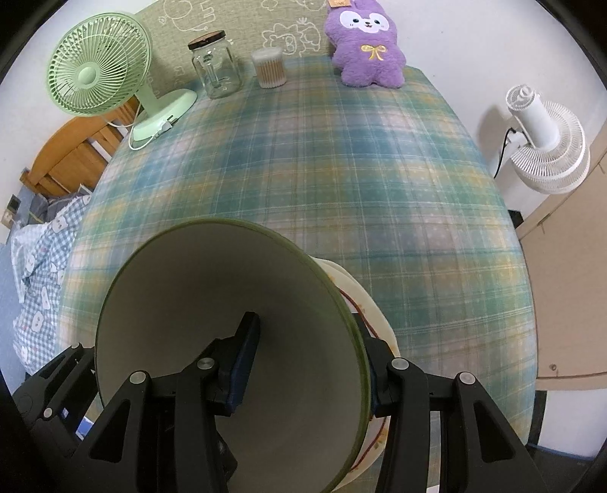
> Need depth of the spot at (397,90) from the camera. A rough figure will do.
About 313 millimeters from the camera.
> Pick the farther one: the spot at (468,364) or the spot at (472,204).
That would be the spot at (472,204).
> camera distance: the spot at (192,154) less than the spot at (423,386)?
No.
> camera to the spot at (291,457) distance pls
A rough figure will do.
81 millimeters or so.
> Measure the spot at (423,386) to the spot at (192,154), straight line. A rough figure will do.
It comes to 375 millimeters.
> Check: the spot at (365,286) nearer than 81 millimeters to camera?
No.
